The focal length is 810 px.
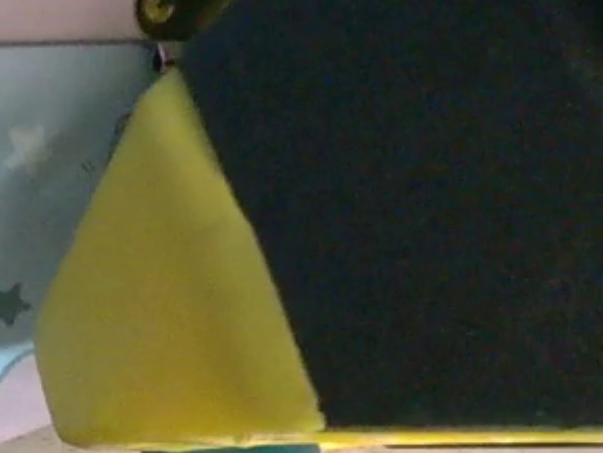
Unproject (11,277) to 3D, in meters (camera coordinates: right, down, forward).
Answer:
(-0.036, 0.006, 0.099)

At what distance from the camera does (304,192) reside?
0.212ft

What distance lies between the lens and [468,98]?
0.202 ft

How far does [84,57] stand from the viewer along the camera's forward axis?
9.5cm

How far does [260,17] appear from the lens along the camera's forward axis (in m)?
0.069

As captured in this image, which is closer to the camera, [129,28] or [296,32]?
[296,32]

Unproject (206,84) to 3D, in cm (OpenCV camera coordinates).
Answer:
(-0.8, -1.2, 6.9)

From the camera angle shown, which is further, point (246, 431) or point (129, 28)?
point (129, 28)

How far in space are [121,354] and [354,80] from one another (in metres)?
0.033

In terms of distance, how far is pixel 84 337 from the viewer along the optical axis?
3.13 inches

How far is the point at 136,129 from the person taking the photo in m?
0.072

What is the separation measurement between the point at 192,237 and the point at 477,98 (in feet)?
0.082

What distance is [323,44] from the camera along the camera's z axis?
0.219 ft

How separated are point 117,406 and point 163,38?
48 mm

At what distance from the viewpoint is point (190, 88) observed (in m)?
0.070

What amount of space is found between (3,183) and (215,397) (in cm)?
4.5

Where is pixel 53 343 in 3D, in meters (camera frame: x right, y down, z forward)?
(-0.027, 0.013, 0.085)

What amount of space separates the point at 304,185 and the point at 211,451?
35 mm

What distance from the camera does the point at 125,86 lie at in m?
0.103
